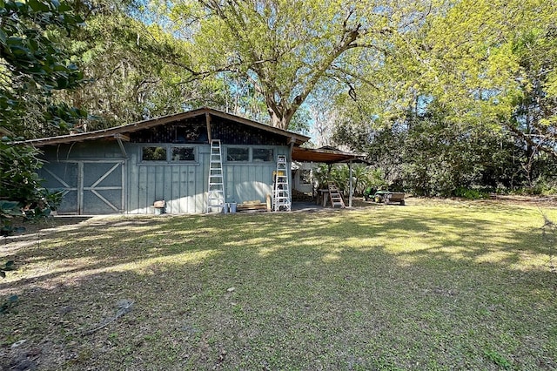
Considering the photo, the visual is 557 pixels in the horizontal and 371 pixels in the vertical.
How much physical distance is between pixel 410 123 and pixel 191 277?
14727 millimetres

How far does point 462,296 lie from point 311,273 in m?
1.62

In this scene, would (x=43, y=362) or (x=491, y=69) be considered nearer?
(x=43, y=362)

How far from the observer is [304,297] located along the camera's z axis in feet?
9.00

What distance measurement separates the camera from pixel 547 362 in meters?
1.81

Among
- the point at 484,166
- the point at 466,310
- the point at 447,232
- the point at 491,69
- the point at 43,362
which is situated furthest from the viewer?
the point at 484,166

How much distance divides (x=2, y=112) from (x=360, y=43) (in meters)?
11.9

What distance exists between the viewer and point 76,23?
1307 millimetres

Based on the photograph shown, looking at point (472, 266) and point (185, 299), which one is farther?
point (472, 266)

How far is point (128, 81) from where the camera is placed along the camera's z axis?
1120 cm

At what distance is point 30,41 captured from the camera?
1099mm

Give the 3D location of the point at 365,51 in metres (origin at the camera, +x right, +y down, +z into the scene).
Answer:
(3.99, -6.09, 12.33)

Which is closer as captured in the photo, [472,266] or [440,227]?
[472,266]

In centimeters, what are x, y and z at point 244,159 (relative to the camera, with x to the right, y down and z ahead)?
(-114, -88, 923)

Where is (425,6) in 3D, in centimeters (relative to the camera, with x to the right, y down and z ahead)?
(535, -652, 985)

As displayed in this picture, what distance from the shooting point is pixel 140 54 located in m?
10.0

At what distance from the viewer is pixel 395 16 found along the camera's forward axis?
9.38m

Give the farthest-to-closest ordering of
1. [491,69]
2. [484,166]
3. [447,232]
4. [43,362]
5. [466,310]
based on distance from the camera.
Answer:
[484,166] > [491,69] > [447,232] > [466,310] > [43,362]

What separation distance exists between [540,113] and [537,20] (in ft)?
16.1

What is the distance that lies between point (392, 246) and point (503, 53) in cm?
1008

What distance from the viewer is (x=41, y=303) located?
2562 millimetres

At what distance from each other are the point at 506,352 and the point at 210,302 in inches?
93.6

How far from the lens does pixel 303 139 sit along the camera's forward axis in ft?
29.3
